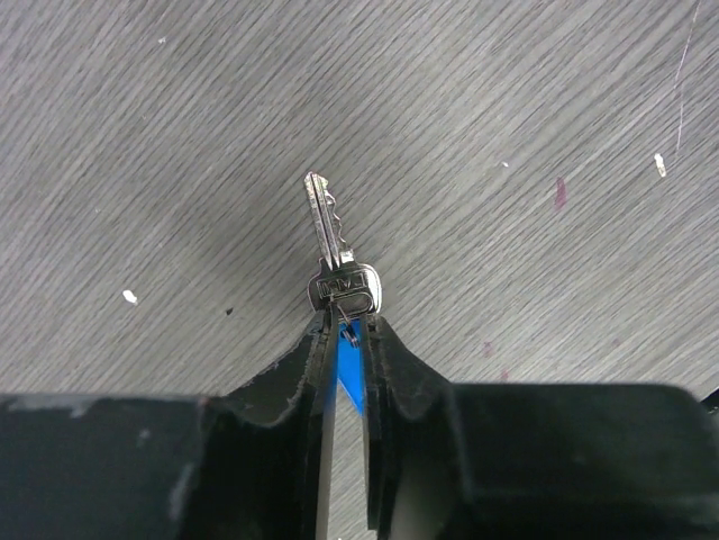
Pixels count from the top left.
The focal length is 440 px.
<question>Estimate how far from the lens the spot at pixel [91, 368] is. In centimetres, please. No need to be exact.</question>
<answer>16</answer>
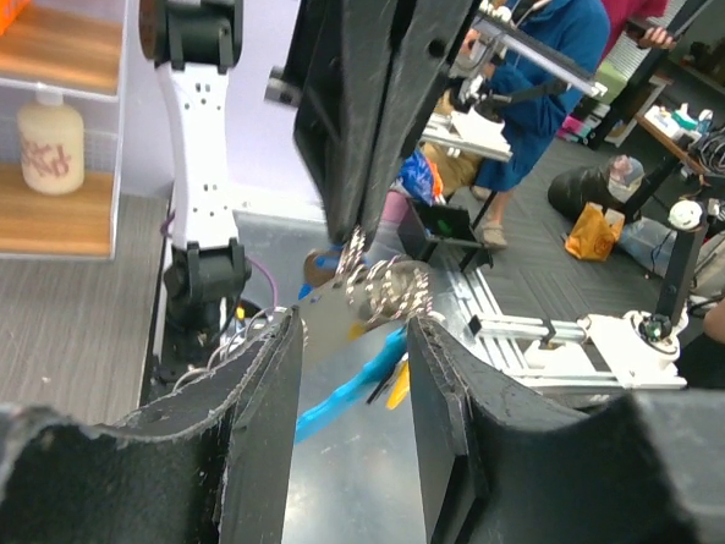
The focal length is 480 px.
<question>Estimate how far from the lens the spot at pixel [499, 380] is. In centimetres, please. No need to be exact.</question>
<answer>9</answer>
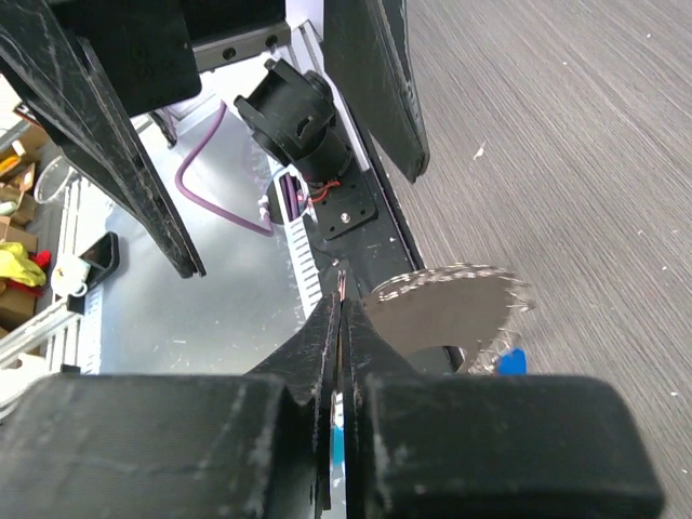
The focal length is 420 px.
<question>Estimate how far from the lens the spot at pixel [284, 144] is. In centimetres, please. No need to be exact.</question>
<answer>41</answer>
